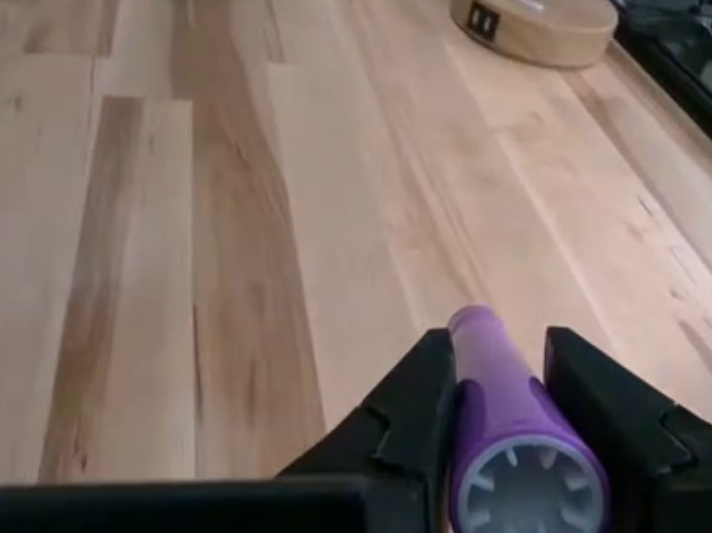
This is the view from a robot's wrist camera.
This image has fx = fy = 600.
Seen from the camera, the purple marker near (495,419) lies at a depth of 2.9 inches.
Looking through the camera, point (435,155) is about 13.6 inches away.
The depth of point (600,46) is 17.9 inches.
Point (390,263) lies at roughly 11.0 inches from the camera.
